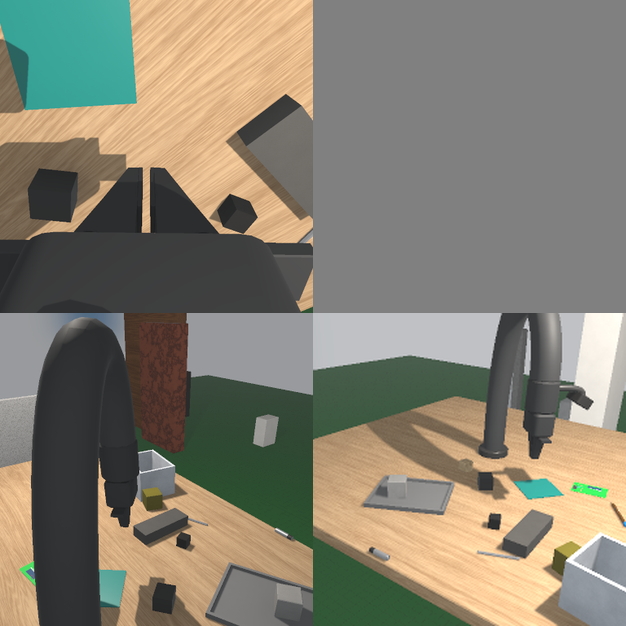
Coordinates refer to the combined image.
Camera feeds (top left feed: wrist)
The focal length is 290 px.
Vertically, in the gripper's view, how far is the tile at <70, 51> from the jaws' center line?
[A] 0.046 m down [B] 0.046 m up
[B] 0.046 m up
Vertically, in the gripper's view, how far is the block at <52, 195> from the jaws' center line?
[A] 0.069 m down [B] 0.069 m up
[A] 0.069 m down
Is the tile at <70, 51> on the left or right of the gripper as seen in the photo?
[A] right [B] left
[B] left
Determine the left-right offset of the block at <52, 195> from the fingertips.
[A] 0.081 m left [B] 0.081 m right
[A] 0.081 m left
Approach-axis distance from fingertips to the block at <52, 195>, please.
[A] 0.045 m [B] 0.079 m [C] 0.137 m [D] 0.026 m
[B] 0.079 m
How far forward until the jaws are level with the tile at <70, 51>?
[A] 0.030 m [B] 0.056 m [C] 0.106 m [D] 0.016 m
[C] 0.106 m
